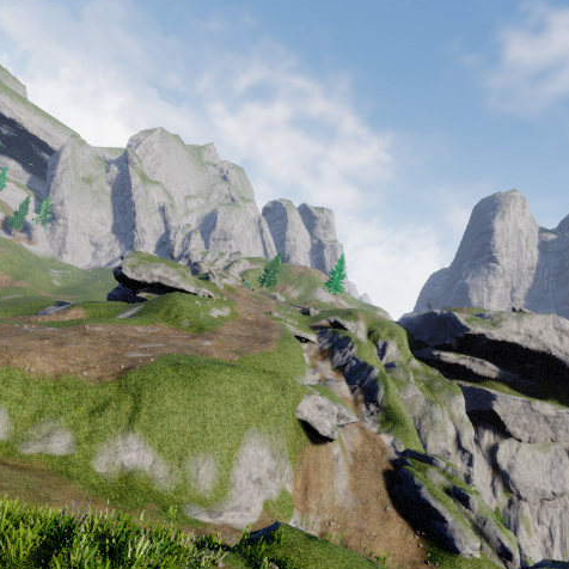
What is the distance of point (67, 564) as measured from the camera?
668cm

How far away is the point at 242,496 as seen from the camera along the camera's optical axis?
66.3 feet

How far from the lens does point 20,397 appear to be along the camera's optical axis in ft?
58.5

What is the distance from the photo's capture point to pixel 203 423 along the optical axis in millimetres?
21120

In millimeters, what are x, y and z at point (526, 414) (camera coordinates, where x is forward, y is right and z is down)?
(52763, 32570, 17923)

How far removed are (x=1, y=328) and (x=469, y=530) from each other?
33.3 m

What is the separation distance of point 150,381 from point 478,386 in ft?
163

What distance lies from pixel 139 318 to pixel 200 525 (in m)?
21.4

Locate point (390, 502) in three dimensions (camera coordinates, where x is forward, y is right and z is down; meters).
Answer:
(25.70, 7.18, 15.09)

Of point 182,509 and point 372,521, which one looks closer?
point 182,509

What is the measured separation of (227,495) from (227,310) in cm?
2779

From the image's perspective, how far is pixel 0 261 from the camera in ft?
235

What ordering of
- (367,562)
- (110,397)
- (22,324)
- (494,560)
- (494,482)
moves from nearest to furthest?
1. (367,562)
2. (110,397)
3. (494,560)
4. (22,324)
5. (494,482)

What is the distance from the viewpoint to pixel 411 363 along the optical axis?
2211 inches

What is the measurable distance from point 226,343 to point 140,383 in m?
12.0

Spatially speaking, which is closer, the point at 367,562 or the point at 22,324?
the point at 367,562

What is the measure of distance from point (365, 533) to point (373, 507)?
226 cm

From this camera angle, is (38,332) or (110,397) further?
(38,332)

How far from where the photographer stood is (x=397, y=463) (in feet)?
96.3

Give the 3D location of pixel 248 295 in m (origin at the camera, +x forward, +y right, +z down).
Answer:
(63.23, -6.22, 2.30)

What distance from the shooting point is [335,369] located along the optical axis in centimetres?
4425

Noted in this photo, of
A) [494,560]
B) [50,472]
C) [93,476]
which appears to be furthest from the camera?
[494,560]

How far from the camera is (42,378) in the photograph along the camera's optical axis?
19.3 metres
